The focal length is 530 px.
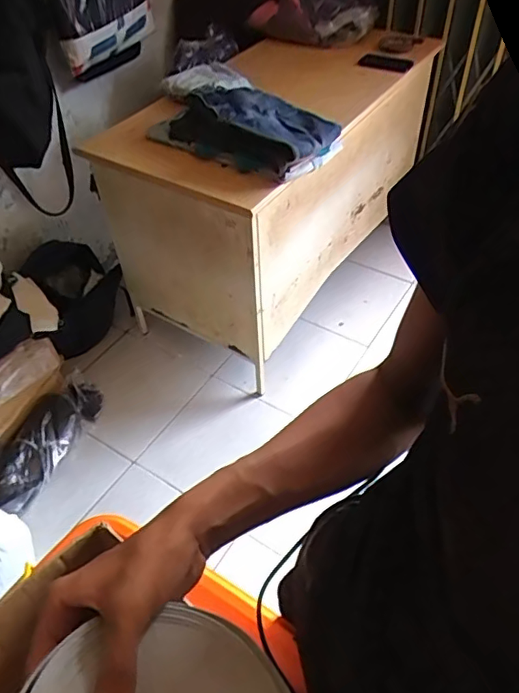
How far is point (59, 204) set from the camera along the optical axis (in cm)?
174.7

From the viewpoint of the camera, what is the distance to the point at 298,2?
1.796 metres

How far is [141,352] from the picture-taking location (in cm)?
187.7

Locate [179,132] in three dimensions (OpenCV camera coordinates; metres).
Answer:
(-0.206, -0.552, 1.373)

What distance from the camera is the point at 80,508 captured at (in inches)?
57.97

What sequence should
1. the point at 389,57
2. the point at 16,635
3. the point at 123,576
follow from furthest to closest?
the point at 389,57
the point at 16,635
the point at 123,576

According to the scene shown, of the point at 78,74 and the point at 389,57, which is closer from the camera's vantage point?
the point at 78,74

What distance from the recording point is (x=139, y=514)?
4.849ft

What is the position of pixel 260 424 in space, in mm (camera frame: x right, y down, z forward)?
(3, 251, 1716)

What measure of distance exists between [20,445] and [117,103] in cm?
116.5

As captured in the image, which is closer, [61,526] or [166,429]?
[61,526]

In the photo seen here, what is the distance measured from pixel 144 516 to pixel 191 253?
0.733 m

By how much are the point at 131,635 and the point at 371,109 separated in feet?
5.234

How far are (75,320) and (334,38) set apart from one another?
1.272 m

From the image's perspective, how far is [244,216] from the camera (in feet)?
4.038

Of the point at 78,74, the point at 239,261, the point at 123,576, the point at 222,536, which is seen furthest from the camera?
the point at 78,74

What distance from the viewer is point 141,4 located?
1.638 m

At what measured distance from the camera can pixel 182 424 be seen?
5.561ft

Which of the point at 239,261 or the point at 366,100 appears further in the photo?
the point at 366,100

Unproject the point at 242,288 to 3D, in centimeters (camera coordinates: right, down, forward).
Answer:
(-4.7, -15.6, 141.9)

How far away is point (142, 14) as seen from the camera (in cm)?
166.1

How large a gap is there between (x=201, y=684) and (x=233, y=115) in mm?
1259

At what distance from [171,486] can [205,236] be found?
28.87 inches
